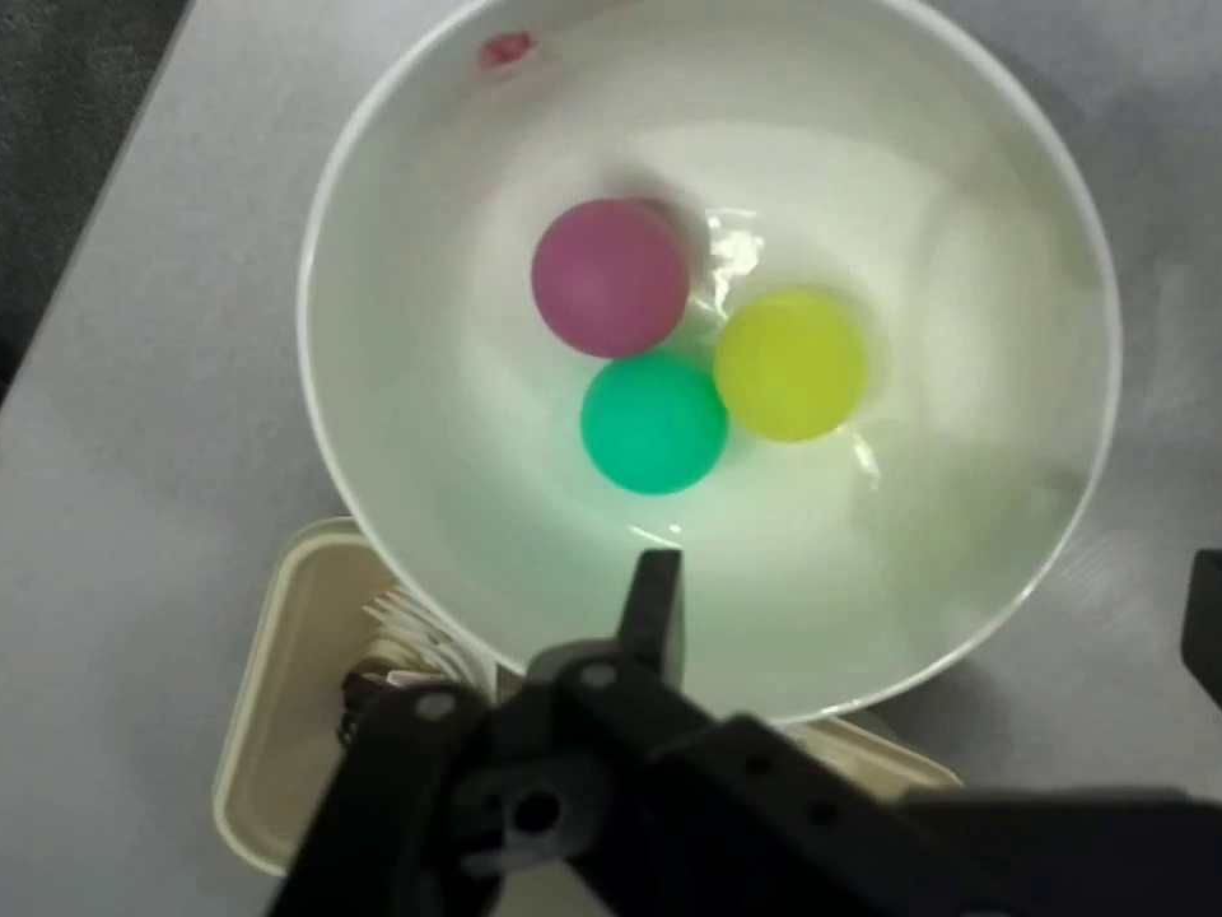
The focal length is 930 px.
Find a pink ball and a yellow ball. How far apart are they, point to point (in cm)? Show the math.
Pink ball: at (610, 278), depth ≈ 22.6 cm
Yellow ball: at (789, 364), depth ≈ 23.8 cm
Gap in the image plane ≈ 4.8 cm
Depth gap = 23.8 − 22.6 = 1.2 cm
Straight-line distance = √(gap in the image plane² + depth gap²) = √(4.8² + 1.2²) = 4.9 cm
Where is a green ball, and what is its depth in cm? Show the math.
Location: (653, 424)
Edge pixels: (583, 446), (720, 403)
Span in pixels = √((720 − 583)² + (446 − 403)²) = 144 px
Physical span ≈ 3.8 cm
Depth = focal length × physical span ÷ span in pixels = 930 × 3.8 ÷ 144 = 24.5 cm
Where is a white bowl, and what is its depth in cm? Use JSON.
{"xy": [467, 419], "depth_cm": 25.2}
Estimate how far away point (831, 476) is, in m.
0.268
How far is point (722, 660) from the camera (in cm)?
25.3
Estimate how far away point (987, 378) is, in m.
0.236
